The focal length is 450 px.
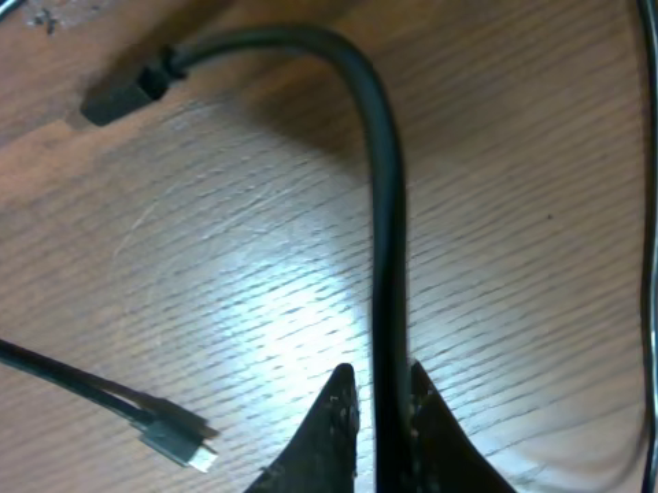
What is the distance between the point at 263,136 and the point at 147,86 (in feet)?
0.116

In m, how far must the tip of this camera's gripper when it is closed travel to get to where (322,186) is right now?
0.072

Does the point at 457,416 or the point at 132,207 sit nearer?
the point at 132,207

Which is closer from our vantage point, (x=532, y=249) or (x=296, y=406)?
(x=532, y=249)

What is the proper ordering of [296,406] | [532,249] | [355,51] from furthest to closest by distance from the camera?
[296,406]
[532,249]
[355,51]

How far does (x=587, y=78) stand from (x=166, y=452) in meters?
0.198

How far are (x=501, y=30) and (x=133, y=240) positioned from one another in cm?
13.1

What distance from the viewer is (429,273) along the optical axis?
152 millimetres

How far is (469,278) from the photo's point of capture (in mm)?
153

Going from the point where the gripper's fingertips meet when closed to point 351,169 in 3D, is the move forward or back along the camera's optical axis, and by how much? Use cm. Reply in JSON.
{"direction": "forward", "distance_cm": 4.6}

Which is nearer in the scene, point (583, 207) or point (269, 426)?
point (583, 207)

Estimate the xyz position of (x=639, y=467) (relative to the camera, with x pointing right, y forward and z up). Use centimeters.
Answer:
(13.7, 18.3, -9.8)

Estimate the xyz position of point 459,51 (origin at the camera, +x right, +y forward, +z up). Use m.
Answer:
(0.039, 0.127, 0.057)

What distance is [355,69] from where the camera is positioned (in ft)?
0.418

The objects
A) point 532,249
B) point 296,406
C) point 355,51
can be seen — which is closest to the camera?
point 355,51

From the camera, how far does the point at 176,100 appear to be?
13.4 centimetres

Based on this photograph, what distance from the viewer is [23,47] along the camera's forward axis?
0.427ft

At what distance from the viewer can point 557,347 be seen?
6.37 inches

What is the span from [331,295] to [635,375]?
0.127 meters

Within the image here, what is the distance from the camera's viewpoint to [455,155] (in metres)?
0.138

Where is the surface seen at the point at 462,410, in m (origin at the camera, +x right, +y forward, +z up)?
(0.053, 0.173, -0.065)

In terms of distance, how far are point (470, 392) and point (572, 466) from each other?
64 millimetres

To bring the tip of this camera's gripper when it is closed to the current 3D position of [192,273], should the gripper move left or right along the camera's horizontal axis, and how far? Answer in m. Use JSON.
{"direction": "left", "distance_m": 0.054}

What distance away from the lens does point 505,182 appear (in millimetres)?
140

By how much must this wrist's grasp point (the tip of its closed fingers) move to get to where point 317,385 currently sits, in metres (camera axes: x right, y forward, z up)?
(-0.012, 0.074, -0.018)

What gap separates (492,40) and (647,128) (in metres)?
0.059

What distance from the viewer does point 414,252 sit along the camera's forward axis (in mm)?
150
